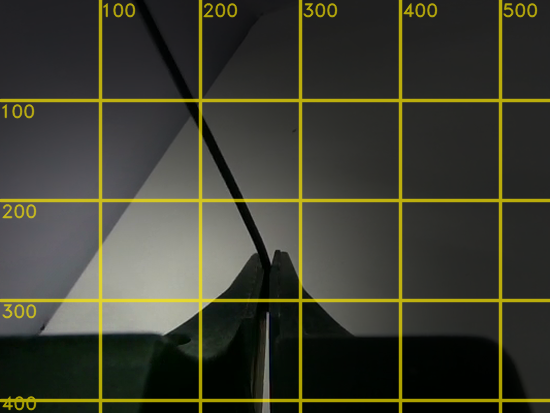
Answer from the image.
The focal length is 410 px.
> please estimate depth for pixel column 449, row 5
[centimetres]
Pixel column 449, row 5 has a depth from the camera of 40.8cm.
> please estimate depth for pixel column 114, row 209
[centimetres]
The distance between the lens and pixel column 114, row 209 is 69.5cm.
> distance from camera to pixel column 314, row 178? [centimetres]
In this image, the depth of pixel column 314, row 178 is roughly 39.2cm.
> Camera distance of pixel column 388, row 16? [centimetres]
The image puts pixel column 388, row 16 at a depth of 46.7cm.
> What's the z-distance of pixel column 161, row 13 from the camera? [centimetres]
Along the camera's viewing axis, pixel column 161, row 13 is 68.3cm out.
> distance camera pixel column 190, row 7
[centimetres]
Relative to the camera, pixel column 190, row 7 sits at a depth of 70.9cm.
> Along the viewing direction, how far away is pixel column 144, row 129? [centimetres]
Pixel column 144, row 129 has a depth from the camera of 70.3cm.
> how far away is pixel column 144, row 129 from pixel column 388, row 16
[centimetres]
The segment joining pixel column 388, row 16 and pixel column 144, row 129 has a length of 43.4cm.
